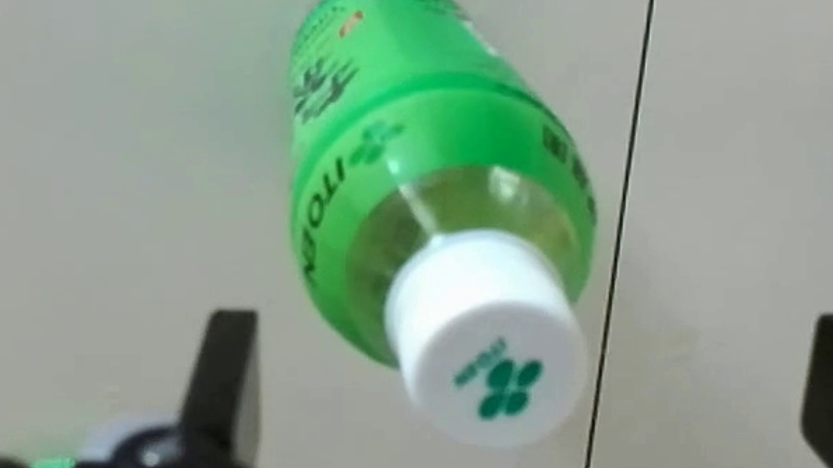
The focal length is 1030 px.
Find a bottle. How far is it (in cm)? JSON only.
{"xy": [445, 212], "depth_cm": 19.5}
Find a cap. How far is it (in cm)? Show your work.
Pixel: (483, 327)
Opposite edges: (443, 238), (527, 442)
Size in pixels = sqrt((527 - 443)^2 + (442 - 238)^2) = 221 px
Actual size: about 3.9 cm
Distance = focal length * actual size / size in pixels = 1030 * 3.9 / 221 = 18.2 cm
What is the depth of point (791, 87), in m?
0.37
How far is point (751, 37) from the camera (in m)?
0.36
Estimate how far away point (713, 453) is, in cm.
42.2
